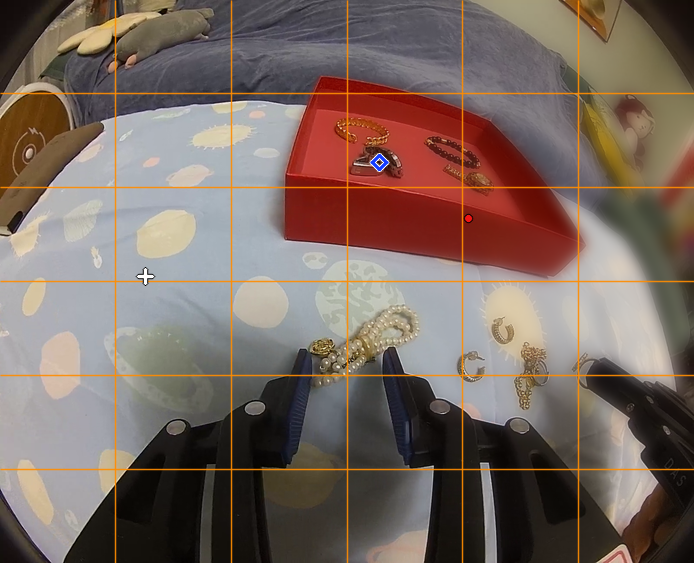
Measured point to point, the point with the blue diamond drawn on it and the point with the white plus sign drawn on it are 204 mm apart.
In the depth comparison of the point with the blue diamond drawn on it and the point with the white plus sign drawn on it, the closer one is the point with the white plus sign drawn on it.
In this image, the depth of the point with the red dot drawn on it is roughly 146 mm.
